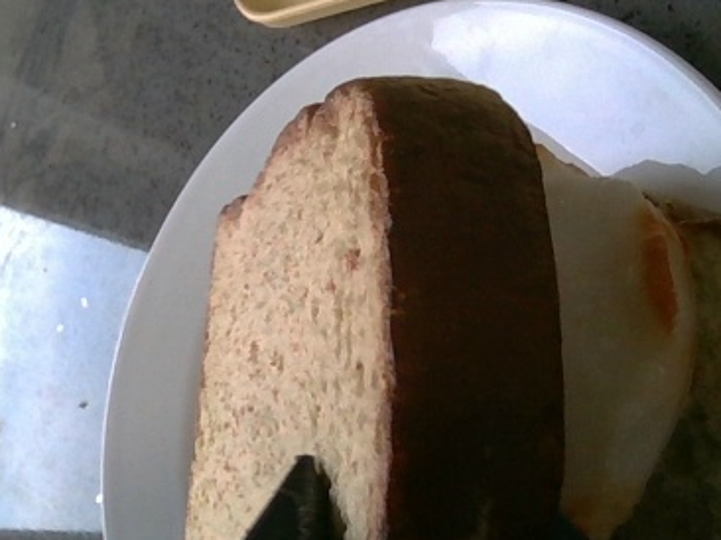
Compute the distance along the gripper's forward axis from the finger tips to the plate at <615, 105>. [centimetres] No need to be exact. Approx. 8 centimetres.
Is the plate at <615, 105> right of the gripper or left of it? Hmm, right.
